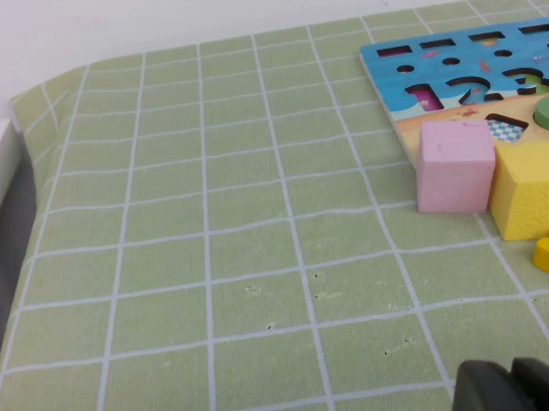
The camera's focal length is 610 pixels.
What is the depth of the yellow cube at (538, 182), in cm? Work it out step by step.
True size ≈ 4.9 cm
Endpoints: (538, 142), (538, 237)
Size in pixels = 237 - 142 = 95 px
Depth = focal length × true size / size in pixels = 610 × 4.9 / 95 = 31.5 cm
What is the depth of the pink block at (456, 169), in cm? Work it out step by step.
True size ≈ 5.0 cm
Endpoints: (456, 120), (456, 212)
Size in pixels = 212 - 120 = 92 px
Depth = focal length × true size / size in pixels = 610 × 5.0 / 92 = 33.2 cm
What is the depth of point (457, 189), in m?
0.33
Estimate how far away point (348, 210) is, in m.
0.36
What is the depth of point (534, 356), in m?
0.27
